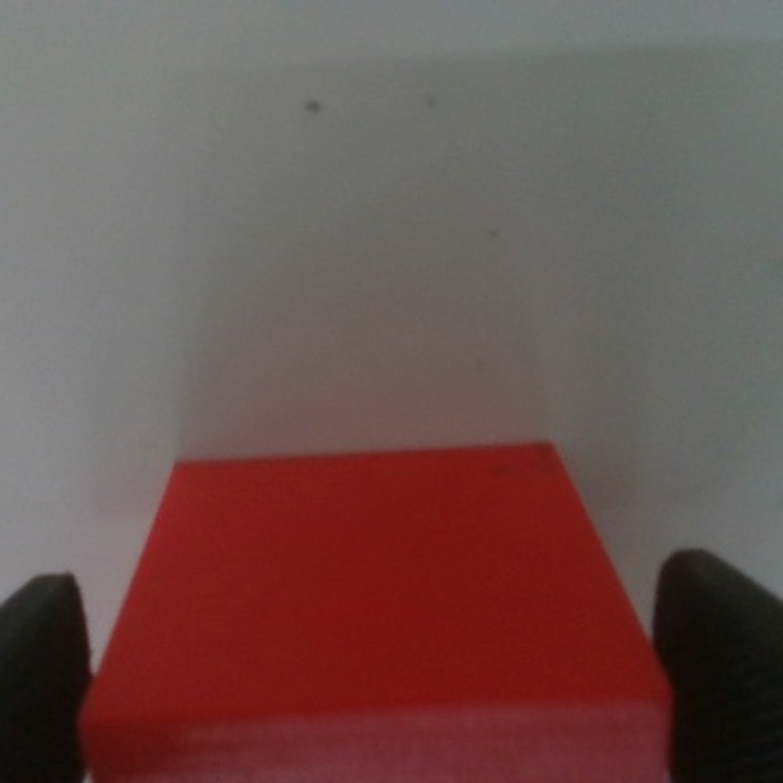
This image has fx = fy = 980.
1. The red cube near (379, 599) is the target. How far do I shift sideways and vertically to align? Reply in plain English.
To aim the arm at the red cube near (379, 599), jog it 0.1 cm left and 1.0 cm up.
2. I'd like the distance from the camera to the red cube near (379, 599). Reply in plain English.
The picture puts the red cube near (379, 599) at a depth of 10.9 cm.
